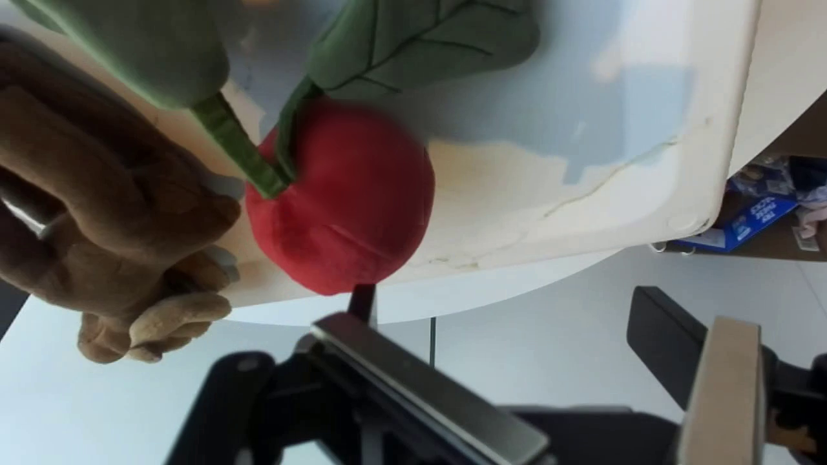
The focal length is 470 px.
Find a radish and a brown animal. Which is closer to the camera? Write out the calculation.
Radish: pixel (343, 199), depth ≈ 16.6 cm
Brown animal: pixel (97, 213), depth ≈ 18.8 cm
Compare the depths: 16.6 < 18.8
Closer: radish
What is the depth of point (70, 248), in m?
0.222
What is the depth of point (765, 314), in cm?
115.7
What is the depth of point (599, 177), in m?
0.224
